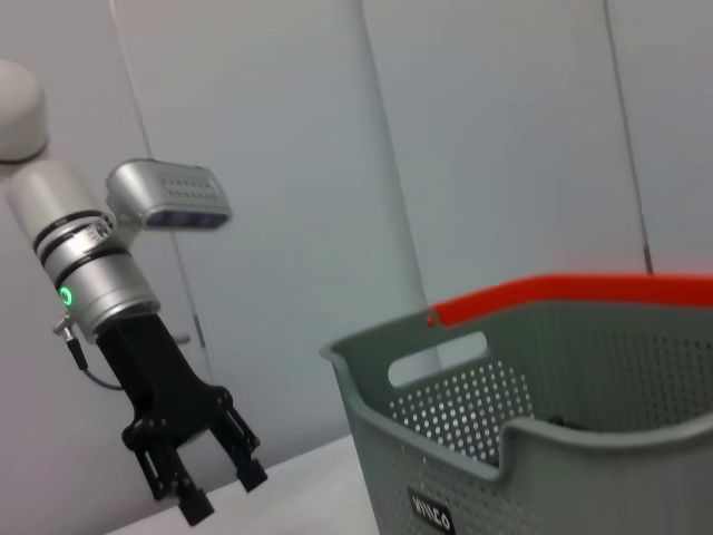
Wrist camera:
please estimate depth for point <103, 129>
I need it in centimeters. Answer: 79.0 centimetres
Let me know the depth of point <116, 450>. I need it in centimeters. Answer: 81.4 centimetres
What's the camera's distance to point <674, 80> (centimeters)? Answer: 49.8 centimetres
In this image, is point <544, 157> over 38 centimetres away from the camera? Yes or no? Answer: yes
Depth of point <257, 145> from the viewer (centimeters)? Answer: 85.5 centimetres
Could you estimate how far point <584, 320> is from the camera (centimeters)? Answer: 62.4 centimetres
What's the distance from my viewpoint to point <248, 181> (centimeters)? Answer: 85.5 centimetres
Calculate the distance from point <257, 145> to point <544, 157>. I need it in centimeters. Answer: 37.7 centimetres
